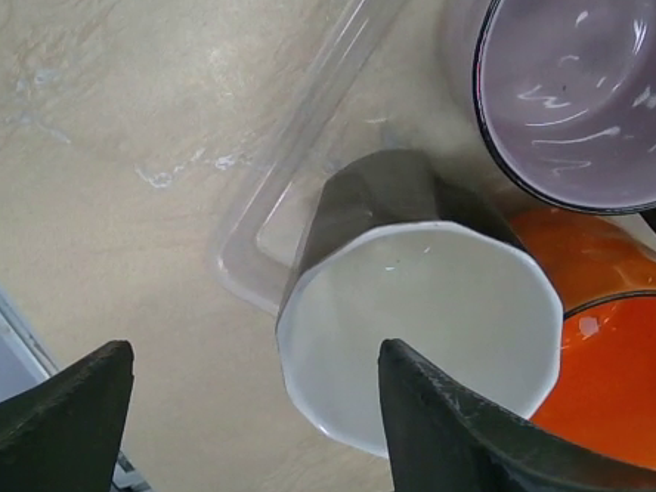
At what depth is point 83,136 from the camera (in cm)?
26.0

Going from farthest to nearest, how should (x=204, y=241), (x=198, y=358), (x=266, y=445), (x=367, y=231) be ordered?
(x=266, y=445) > (x=198, y=358) > (x=204, y=241) > (x=367, y=231)

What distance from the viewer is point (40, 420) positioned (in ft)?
0.29

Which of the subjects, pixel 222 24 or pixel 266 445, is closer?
pixel 222 24

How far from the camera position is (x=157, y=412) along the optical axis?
326mm

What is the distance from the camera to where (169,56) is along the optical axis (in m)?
0.25

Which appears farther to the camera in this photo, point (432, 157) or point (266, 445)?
point (266, 445)

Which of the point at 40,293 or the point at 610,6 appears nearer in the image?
the point at 610,6

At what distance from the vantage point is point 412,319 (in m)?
0.24

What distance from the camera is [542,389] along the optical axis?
17.5cm

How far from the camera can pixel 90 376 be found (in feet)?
0.36

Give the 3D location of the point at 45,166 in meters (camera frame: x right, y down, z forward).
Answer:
(-0.135, -0.038, 0.266)

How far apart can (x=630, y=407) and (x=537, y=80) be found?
0.467 feet

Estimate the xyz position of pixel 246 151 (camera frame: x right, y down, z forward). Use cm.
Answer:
(-3.8, -4.3, 26.3)

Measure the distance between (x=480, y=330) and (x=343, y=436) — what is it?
59 mm

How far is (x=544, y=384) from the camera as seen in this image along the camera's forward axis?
6.85 inches

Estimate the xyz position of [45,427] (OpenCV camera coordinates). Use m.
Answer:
(-0.045, 0.029, 0.088)

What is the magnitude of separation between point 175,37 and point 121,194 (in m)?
0.08

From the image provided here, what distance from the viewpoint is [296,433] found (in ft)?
1.08

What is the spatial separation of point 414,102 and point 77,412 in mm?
197

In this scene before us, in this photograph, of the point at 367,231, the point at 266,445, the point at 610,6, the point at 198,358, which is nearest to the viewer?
the point at 367,231

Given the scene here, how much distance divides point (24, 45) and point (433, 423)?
0.790 ft

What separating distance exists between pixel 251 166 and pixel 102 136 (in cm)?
7.1
